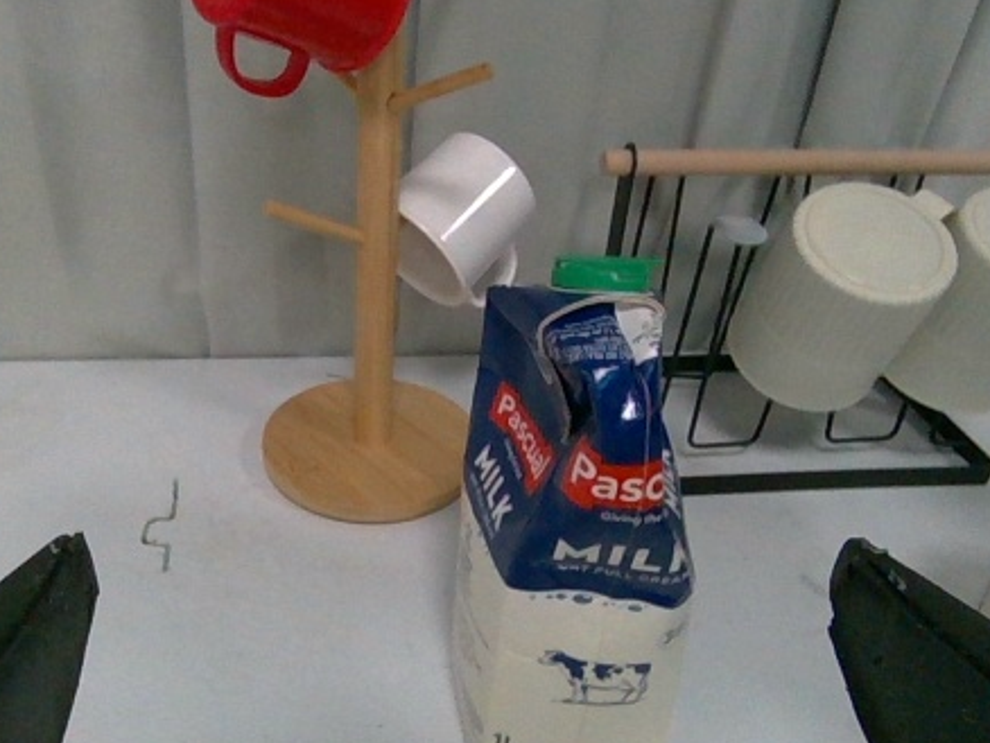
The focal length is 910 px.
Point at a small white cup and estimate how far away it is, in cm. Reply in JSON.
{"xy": [466, 199], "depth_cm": 45.6}
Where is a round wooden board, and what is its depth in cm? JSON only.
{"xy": [342, 477], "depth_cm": 48.6}
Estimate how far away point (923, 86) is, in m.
0.50
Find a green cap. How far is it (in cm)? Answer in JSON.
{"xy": [597, 274], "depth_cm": 28.2}
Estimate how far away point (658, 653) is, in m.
0.30
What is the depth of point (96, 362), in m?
0.61
